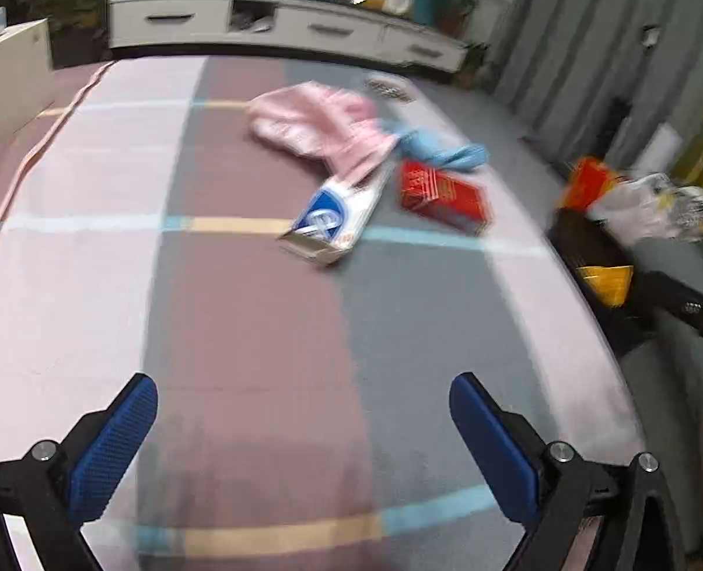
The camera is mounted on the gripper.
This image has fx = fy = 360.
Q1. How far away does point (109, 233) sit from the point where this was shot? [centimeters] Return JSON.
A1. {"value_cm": 21.1}

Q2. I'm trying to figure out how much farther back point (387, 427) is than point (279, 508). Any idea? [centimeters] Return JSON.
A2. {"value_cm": 4.3}

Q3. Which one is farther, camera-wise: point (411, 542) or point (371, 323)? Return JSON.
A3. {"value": "point (371, 323)"}

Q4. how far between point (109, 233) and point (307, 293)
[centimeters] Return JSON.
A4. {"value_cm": 14.9}

